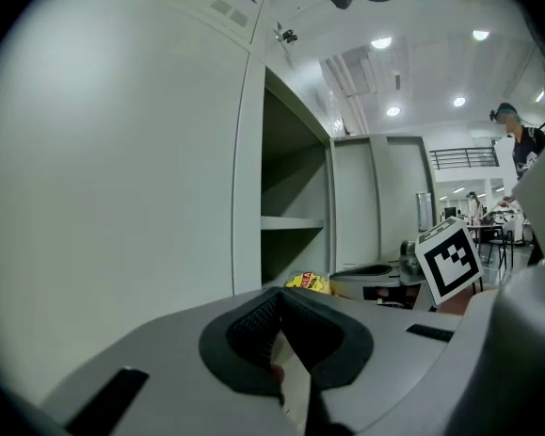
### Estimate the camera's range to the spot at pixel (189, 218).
About 8.6 cm

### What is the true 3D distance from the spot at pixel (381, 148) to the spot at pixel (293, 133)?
About 22.3 cm

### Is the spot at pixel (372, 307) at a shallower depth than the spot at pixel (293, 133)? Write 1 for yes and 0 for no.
1

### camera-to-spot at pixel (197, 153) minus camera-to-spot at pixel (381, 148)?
About -18.0 cm

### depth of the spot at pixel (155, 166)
About 6.9 cm

